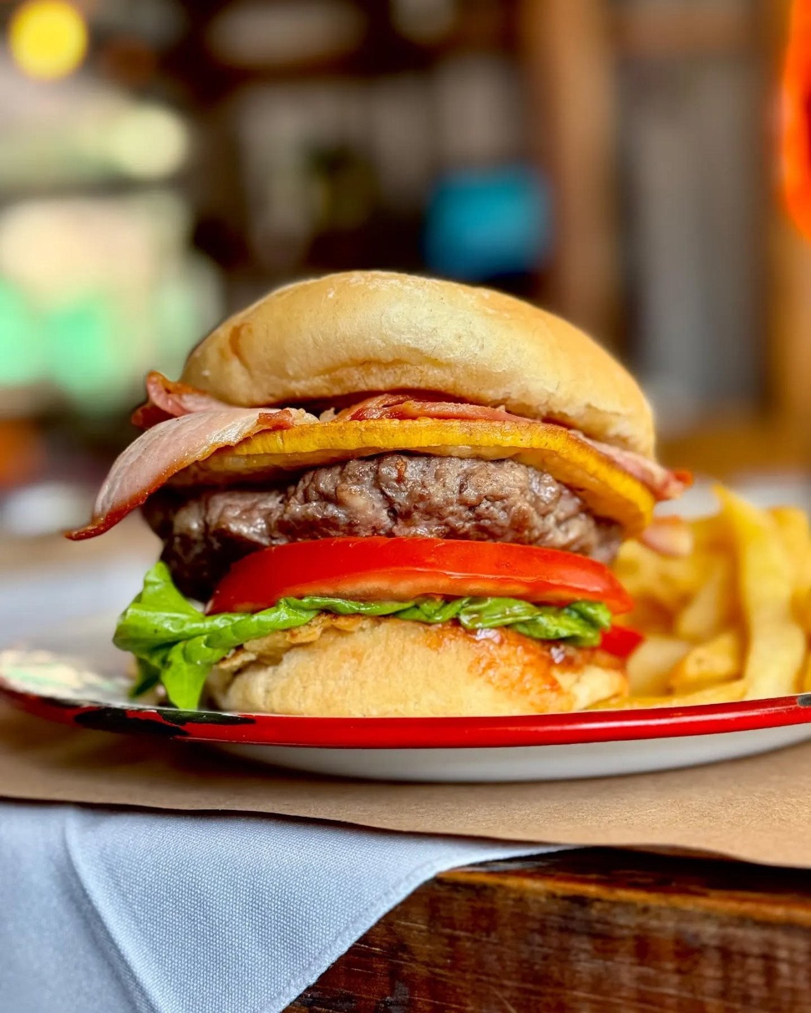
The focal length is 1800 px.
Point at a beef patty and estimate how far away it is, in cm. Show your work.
Pixel: (375, 511)
Edges: (152, 527), (618, 527)
Size in pixels = 618 - 152 = 466 px
Real size: about 11.1 cm
Depth = focal length * real size / size in pixels = 1800 * 11.1 / 466 = 42.9 cm
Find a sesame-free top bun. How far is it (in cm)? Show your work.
Pixel: (421, 352)
Edges: (214, 332), (632, 377)
Size in pixels = sqrt((632 - 214)^2 + (377 - 332)^2) = 420 px
Real size: about 10.0 cm
Depth = focal length * real size / size in pixels = 1800 * 10.0 / 420 = 42.9 cm
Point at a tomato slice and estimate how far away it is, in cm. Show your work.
Pixel: (415, 575)
Edges: (226, 575), (616, 577)
Size in pixels = sqrt((616 - 226)^2 + (577 - 575)^2) = 390 px
Real size: about 9.1 cm
Depth = focal length * real size / size in pixels = 1800 * 9.1 / 390 = 42.0 cm
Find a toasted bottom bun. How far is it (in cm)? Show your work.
Pixel: (412, 673)
Edges: (214, 671), (625, 673)
Size in pixels = sqrt((625 - 214)^2 + (673 - 671)^2) = 411 px
Real size: about 9.6 cm
Depth = focal length * real size / size in pixels = 1800 * 9.6 / 411 = 42.0 cm
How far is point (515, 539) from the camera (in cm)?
43.2
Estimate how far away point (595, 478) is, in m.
0.436
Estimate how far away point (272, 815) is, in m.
0.387
